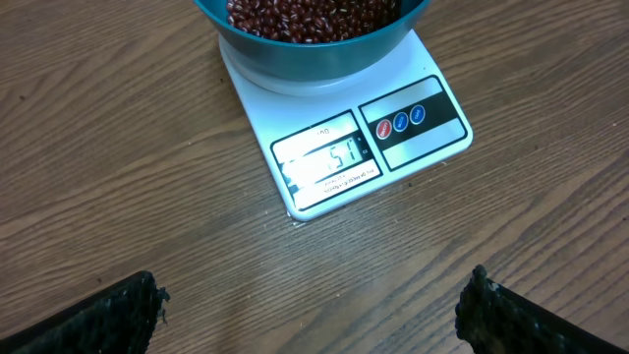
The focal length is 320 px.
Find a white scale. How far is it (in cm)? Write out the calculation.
Location: (352, 131)
Endpoints: (255, 133), (430, 56)
Apparent span = √((430 − 255)² + (133 − 56)²) = 191 px
Physical span ≈ 15.1 cm
Distance = focal length × physical span / apparent span = 320 × 15.1 / 191 = 25.3 cm
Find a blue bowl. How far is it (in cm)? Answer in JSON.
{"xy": [328, 60], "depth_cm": 18.1}
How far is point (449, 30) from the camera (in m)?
0.284
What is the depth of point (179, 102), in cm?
27.2
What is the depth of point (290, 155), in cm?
23.5
